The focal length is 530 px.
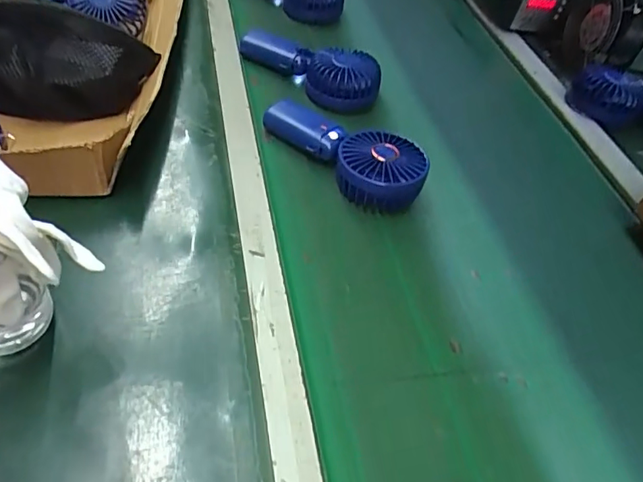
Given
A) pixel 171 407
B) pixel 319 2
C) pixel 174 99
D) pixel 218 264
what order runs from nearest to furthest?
pixel 171 407, pixel 218 264, pixel 174 99, pixel 319 2

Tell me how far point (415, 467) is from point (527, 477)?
0.084 meters

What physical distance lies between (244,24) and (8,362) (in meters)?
0.658

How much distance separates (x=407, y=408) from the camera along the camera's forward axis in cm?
39.6

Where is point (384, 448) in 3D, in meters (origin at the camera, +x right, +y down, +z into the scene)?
(0.044, 0.145, 0.373)

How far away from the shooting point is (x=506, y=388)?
429 millimetres

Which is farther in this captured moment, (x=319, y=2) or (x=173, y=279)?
(x=319, y=2)

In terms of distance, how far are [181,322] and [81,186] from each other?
0.153 metres

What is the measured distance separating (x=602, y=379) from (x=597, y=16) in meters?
0.542

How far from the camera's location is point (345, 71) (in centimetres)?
61.5

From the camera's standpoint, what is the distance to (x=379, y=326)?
440 mm

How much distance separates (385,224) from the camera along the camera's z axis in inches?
20.19

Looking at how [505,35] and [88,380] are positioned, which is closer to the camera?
[88,380]

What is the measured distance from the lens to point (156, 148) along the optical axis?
511 mm

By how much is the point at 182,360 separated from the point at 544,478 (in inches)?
10.72

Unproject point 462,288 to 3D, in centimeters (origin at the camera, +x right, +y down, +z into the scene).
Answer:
(12.2, 4.2, 47.2)

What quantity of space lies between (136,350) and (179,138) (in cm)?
23.8

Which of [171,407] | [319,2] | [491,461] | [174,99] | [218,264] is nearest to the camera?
[171,407]

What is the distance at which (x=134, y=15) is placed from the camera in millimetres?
591

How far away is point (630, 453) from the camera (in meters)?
0.428

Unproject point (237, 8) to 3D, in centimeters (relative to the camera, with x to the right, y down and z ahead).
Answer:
(-13.0, -35.9, 80.3)

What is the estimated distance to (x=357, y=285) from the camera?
469 mm

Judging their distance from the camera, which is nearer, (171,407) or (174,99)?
(171,407)
